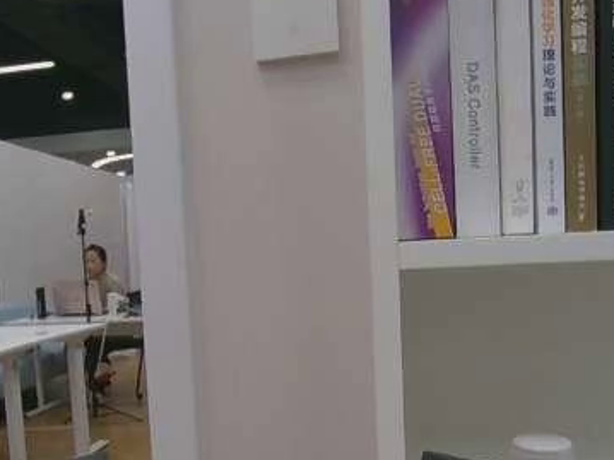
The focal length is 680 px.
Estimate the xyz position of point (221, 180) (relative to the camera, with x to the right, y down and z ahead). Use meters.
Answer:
(-0.092, -0.051, 0.717)

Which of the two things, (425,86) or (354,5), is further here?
(354,5)

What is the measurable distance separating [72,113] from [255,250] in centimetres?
635.5

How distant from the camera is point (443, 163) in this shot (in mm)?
509

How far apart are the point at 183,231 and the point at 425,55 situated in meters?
0.32

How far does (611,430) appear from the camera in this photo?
0.67 meters

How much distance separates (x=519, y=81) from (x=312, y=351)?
33.5 centimetres

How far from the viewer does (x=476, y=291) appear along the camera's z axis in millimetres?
678

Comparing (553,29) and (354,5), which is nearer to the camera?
(553,29)

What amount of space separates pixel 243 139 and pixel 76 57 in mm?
6514

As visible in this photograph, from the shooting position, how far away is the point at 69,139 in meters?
6.37

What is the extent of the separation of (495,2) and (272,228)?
30.4 cm

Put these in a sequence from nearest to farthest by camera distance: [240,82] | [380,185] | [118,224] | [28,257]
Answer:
[380,185] < [240,82] < [28,257] < [118,224]

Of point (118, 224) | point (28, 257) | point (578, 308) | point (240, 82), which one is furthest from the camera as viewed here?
point (118, 224)

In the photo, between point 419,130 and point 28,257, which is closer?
point 419,130

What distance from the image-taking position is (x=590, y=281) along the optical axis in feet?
2.20

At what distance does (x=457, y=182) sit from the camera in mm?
507

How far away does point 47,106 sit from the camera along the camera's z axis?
21.493 feet

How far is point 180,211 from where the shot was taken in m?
0.71

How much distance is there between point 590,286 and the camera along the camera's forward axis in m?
0.67

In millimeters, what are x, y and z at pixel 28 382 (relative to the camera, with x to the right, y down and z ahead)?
(-1958, 1060, 4465)

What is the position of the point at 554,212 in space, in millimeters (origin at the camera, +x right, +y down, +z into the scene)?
(170, -10, 494)

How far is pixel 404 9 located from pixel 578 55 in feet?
0.40
